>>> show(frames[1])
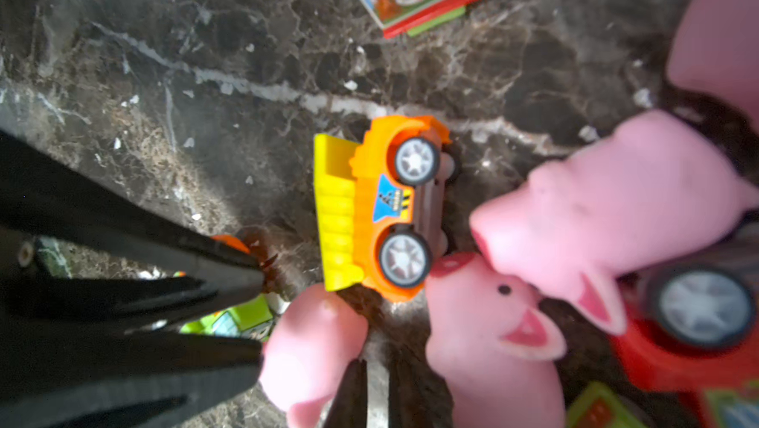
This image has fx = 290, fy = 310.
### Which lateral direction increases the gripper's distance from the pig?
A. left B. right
A. left

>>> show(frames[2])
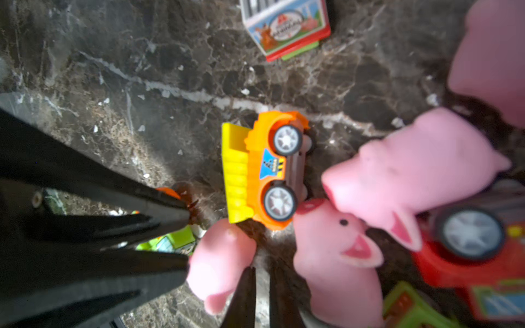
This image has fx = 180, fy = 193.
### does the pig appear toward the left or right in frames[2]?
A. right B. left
A. right

